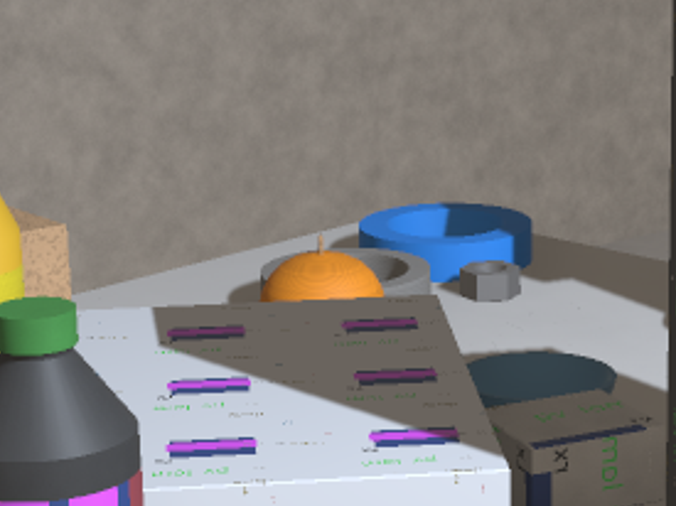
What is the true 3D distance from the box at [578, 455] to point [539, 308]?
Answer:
34.3 cm
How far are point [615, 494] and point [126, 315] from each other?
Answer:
27.1 cm
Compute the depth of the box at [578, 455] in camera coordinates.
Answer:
99.6 cm
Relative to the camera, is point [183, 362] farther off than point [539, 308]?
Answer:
No
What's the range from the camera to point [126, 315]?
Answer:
113.0 cm
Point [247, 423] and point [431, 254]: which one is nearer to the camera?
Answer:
Point [247, 423]
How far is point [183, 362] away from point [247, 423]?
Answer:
9.7 cm
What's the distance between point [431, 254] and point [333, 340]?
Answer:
32.3 cm
